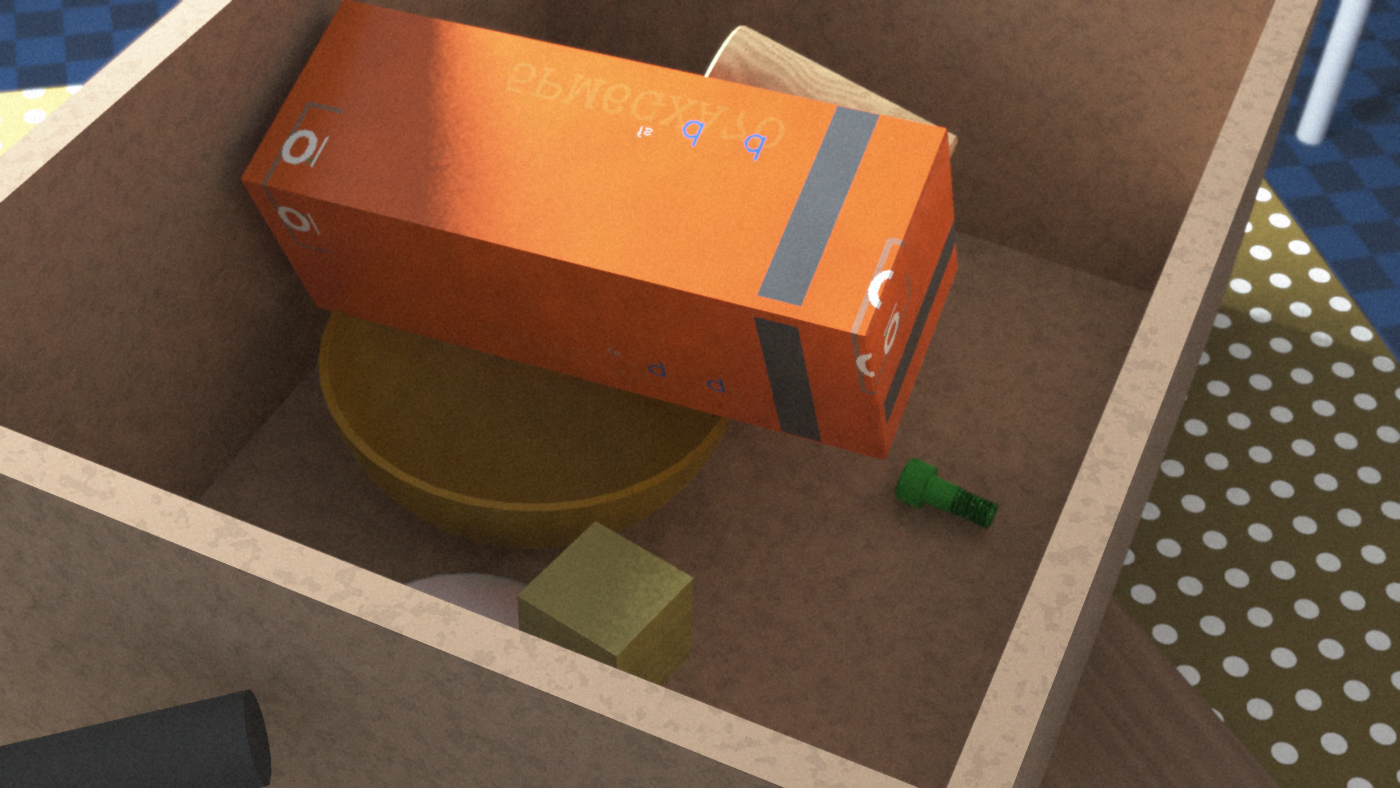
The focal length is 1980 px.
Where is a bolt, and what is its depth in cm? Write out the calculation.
Position in the image: (942, 494)
Edge pixels: (900, 476), (994, 517)
Apparent span = √((994 − 900)² + (517 − 476)²) = 103 px
Real span ≈ 3.4 cm
Depth = focal length × real span ÷ apparent span = 1980 × 3.4 ÷ 103 = 65.4 cm
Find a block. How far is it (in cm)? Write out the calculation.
Position in the image: (612, 605)
Edge pixels: (543, 570), (690, 628)
Apparent span = √((690 − 543)² + (628 − 570)²) = 158 px
Real span ≈ 4.6 cm
Depth = focal length × real span ÷ apparent span = 1980 × 4.6 ÷ 158 = 57.6 cm
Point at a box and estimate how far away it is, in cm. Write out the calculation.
Position in the image: (616, 221)
Edge pixels: (273, 121), (944, 302)
Apparent span = √((944 − 273)² + (302 − 121)²) = 695 px
Real span ≈ 21.2 cm
Depth = focal length × real span ÷ apparent span = 1980 × 21.2 ÷ 695 = 60.4 cm
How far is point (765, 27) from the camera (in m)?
0.763
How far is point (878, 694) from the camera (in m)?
0.621
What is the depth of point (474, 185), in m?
0.582
